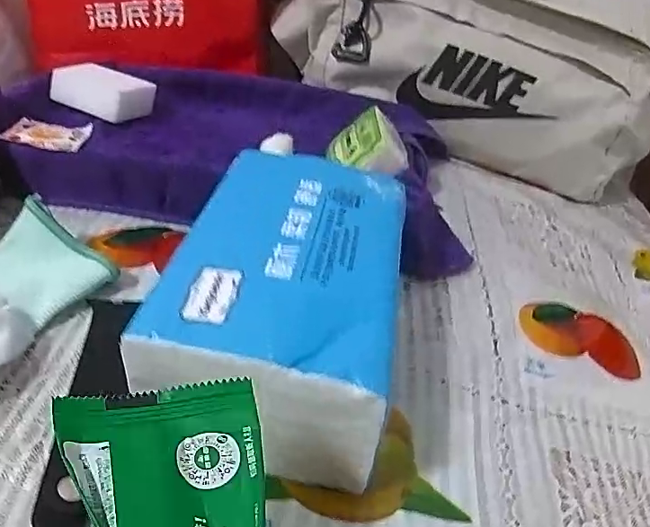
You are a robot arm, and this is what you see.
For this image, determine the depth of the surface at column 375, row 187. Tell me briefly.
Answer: Approximately 26.7 cm.
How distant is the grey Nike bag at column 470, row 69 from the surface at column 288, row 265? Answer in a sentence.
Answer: My estimate is 32.7 cm.
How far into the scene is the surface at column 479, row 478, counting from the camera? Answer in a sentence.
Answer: I'd estimate 20.7 cm.
